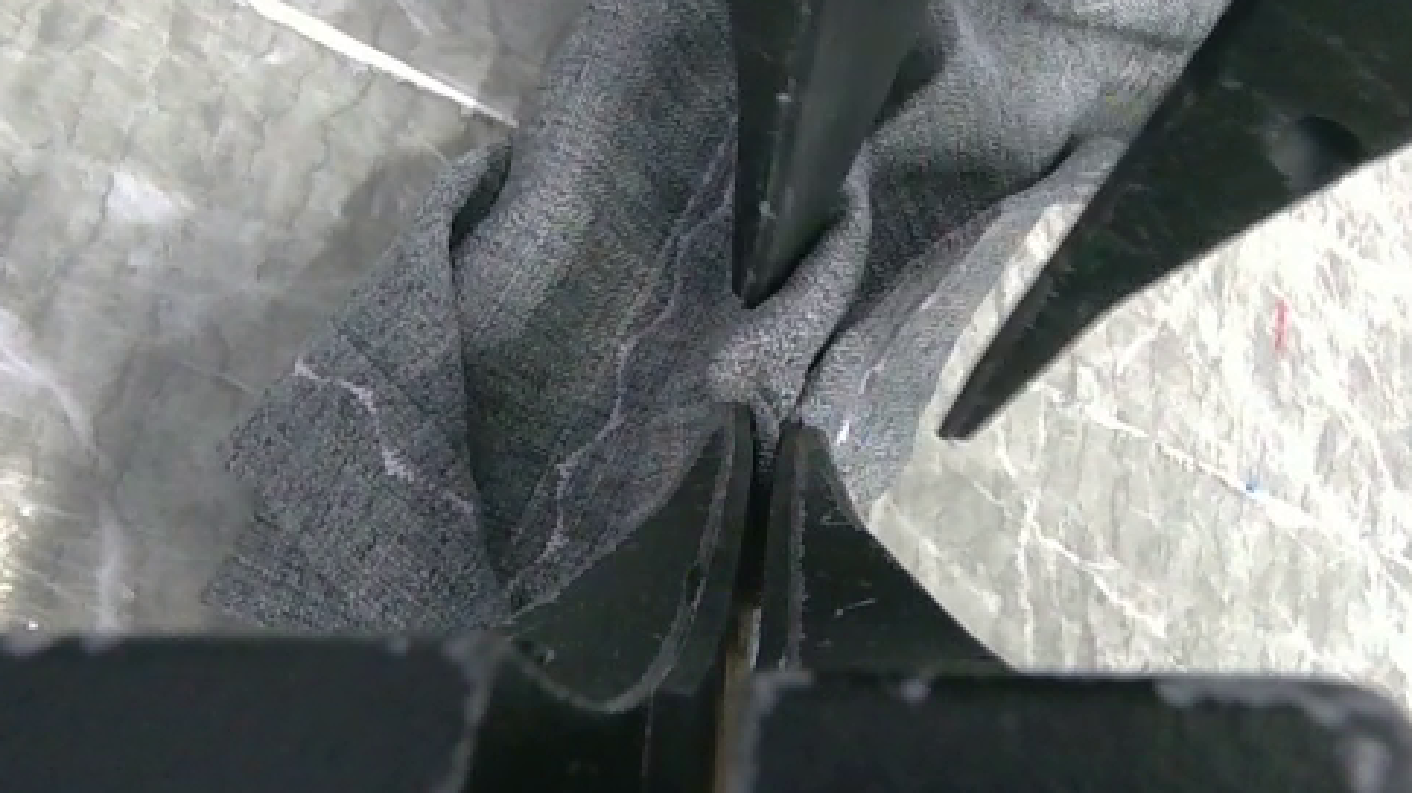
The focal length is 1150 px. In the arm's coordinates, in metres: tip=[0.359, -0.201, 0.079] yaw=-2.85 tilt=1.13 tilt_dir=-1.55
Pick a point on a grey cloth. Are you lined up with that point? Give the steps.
Grey cloth: pixel (506, 400)
Going straight down, the gripper lands at: (642, 467)
Offset right in the image ≈ -0.022 m
Offset up in the image ≈ 0.010 m
Image right, in the arm's axes = (cos(yaw), sin(yaw)) = (cos(-2.85), sin(-2.85)) = (-0.958, -0.287)
Image up, in the arm's axes = (-sin(yaw), cos(yaw)) = (0.287, -0.958)
Move = offset right * image right + offset up * image up = -0.022 * (-0.958, -0.287) + 0.010 * (0.287, -0.958) = (0.024, -0.003) m
New position = tip + move = (0.359, -0.201) + (0.024, -0.003) = (0.383, -0.204) m
Length of the move = sqrt(0.024^2 + (-0.003)^2) = 0.024 m
Lined up (within 0.02 m)? 0.024 >= 0.02, so no
